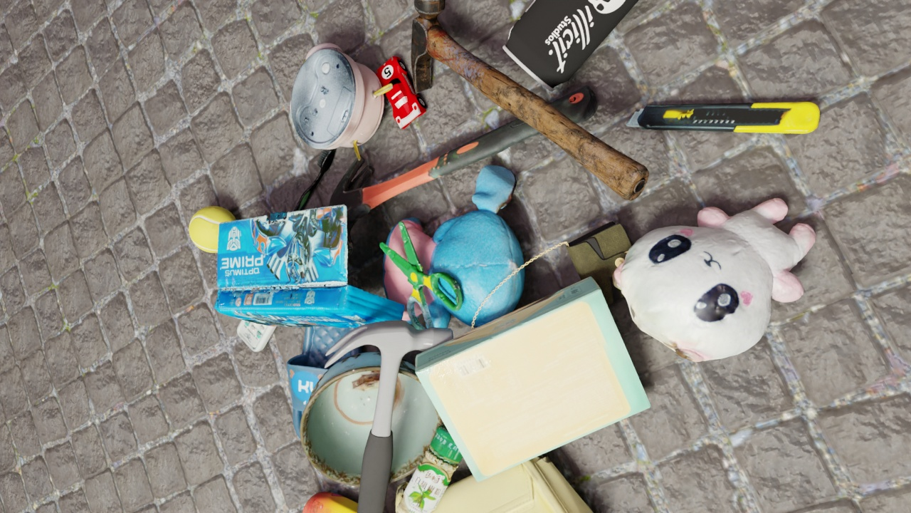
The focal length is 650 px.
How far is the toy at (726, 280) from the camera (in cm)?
60.3
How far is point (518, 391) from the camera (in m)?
0.63
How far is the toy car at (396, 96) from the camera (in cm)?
79.2
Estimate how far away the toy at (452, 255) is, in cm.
73.2
